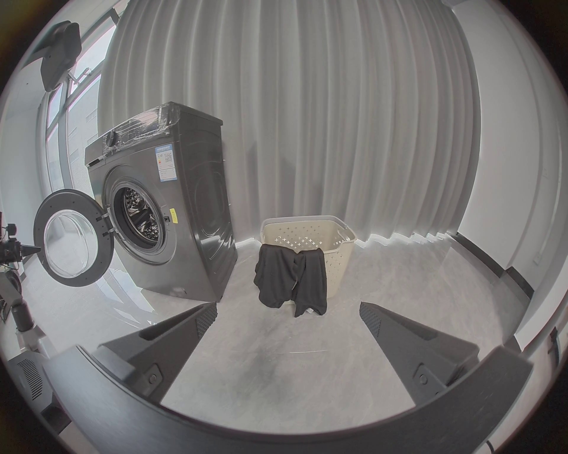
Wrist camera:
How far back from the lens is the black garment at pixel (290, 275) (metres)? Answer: 0.546 m
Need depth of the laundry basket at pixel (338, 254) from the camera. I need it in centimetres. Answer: 57.7 cm
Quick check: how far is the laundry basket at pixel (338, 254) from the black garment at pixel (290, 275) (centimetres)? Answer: 20.2 cm
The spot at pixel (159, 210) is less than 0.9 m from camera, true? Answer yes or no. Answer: yes
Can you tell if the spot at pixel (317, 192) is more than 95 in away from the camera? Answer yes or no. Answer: no
